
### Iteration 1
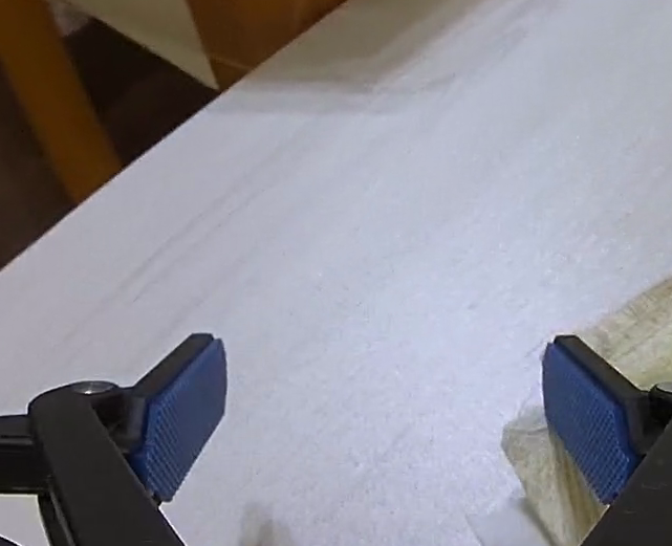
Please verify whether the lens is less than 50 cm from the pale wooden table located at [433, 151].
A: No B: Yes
B
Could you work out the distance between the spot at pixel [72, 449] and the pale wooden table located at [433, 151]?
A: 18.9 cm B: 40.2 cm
A
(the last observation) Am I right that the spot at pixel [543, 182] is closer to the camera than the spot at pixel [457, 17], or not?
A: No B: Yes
B

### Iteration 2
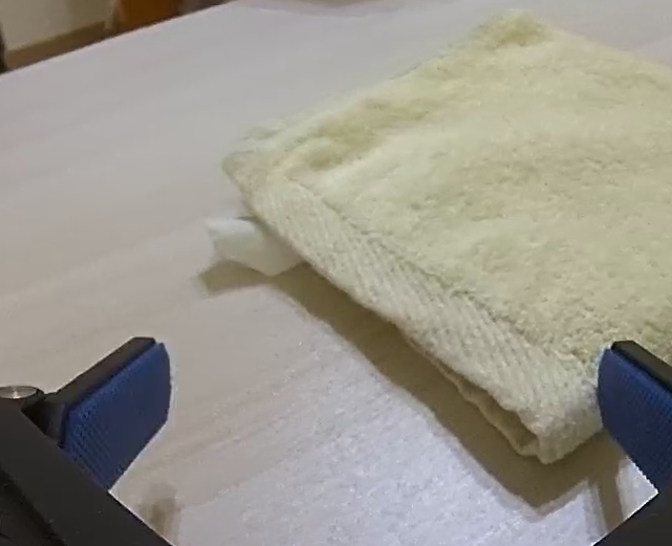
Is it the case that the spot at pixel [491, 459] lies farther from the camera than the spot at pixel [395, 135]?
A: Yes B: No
B
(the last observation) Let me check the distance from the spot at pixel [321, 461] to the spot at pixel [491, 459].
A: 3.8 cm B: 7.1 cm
A
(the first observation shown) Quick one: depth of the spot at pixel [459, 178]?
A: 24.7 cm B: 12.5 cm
A
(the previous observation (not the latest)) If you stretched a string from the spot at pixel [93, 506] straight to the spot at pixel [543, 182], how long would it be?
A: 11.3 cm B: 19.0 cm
B
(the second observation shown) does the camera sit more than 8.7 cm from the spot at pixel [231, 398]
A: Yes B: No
A
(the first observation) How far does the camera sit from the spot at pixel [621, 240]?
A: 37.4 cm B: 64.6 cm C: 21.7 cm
C
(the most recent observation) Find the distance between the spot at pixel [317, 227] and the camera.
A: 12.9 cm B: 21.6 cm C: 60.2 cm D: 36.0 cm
B
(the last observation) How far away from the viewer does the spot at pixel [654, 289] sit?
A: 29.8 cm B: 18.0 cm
B
